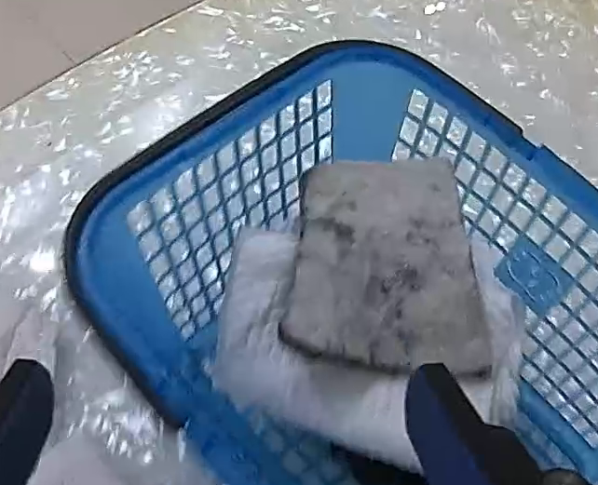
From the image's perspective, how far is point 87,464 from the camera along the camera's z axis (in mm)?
256

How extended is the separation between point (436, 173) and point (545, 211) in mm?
51

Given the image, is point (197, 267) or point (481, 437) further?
point (197, 267)

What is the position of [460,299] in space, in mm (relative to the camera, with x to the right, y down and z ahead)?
(63, 22, 215)

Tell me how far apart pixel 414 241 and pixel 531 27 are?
1.151 feet

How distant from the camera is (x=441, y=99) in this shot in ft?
0.779

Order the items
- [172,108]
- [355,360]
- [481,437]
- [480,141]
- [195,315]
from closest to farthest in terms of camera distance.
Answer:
[481,437], [355,360], [480,141], [195,315], [172,108]

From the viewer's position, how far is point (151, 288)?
0.762 feet

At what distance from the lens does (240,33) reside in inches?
17.41

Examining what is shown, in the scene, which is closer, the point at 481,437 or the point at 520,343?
the point at 481,437

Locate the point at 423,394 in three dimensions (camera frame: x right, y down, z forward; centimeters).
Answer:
(2.4, 2.9, 10.6)

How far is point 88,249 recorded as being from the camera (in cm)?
19.0

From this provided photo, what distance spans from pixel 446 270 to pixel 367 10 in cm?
32.1

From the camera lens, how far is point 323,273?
0.220 meters

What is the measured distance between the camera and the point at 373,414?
210mm

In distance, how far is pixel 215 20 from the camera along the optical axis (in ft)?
1.478

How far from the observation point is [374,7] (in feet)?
1.520

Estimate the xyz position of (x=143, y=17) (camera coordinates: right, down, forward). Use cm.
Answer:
(-31.7, -47.2, 109.5)

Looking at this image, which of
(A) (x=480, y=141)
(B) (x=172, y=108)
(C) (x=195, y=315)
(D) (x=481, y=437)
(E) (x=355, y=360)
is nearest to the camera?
(D) (x=481, y=437)

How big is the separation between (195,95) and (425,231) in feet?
0.797

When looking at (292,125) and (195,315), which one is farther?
(195,315)

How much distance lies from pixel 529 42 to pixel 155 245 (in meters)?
0.389

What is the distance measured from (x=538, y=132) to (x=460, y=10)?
147 millimetres
